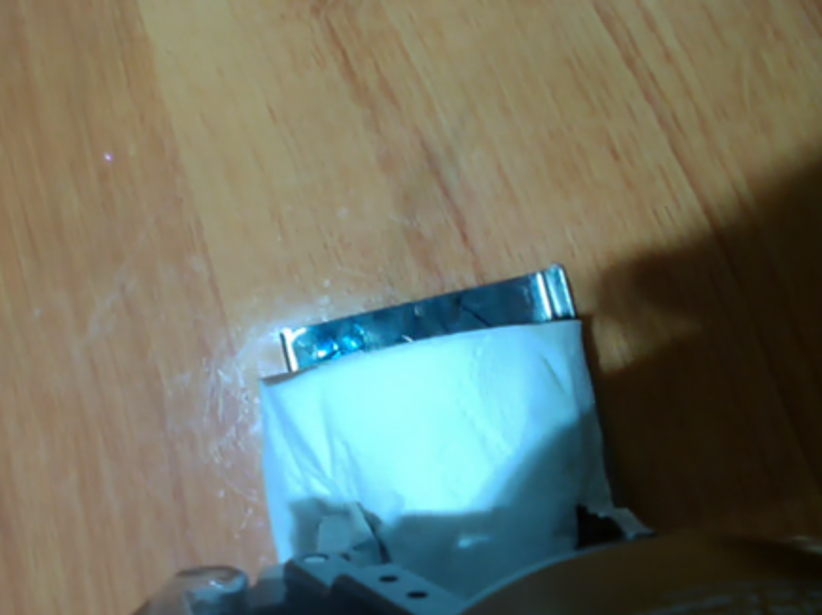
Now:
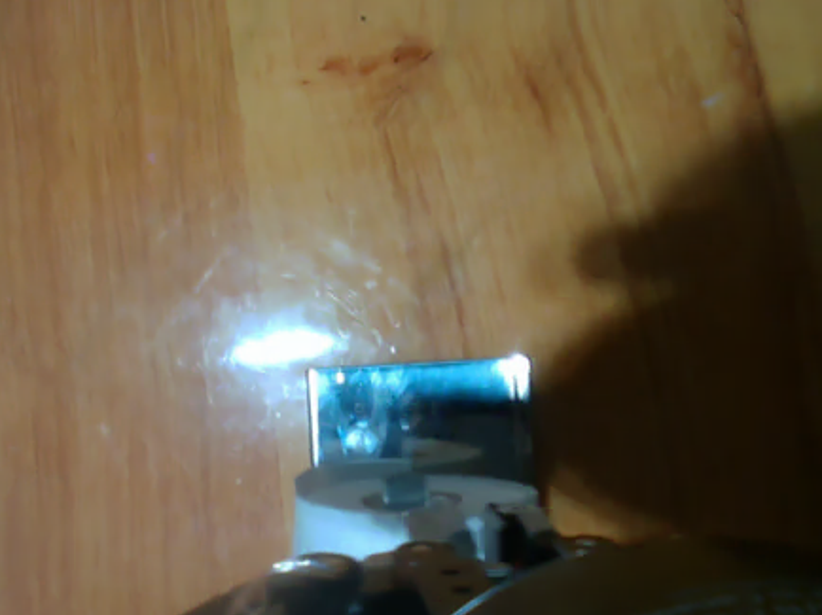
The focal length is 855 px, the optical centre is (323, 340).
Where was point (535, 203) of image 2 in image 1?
[534, 68]
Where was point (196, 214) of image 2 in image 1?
[113, 167]
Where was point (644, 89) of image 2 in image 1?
out of view
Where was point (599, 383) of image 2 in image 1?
[663, 282]
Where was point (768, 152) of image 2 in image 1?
out of view
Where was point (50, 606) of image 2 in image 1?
out of view
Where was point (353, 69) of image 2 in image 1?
out of view
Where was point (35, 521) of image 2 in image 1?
out of view
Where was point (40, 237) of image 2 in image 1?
out of view
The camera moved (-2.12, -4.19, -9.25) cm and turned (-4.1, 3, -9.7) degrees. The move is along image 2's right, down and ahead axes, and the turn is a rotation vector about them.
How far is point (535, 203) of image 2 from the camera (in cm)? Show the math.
In image 1: (534, 68)
Lens distortion: small
Corrected for the turn = (534, 68) rotated by (4.1, -3, 9.7) degrees = (540, 40)
Disparity in y = 40 − 203 = -163 px
Pixels from centre = 40 − 340 = -300 px
Depth = (focal length × move down − pixels from centre × move ahead) ÷ disparity = (855 × (-4.19) − (-300) × (-9.25)) ÷ (-163) = (-3582.45 − 2775) ÷ (-163) = -6357.45 ÷ (-163) = 39.0 cm
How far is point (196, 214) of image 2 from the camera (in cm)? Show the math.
In image 1: (113, 167)
Lens distortion: small
Corrected for the turn = (113, 167) rotated by (4.1, -3, 9.7) degrees = (99, 62)
Disparity in y = 62 − 214 = -152 px
Pixels from centre = 62 − 340 = -278 px
Depth = (focal length × move down − pixels from centre × move ahead) ÷ disparity = (855 × (-4.19) − (-278) × (-9.25)) ÷ (-152) = (-3582.45 − 2571.5) ÷ (-152) = -6153.95 ÷ (-152) = 40.5 cm
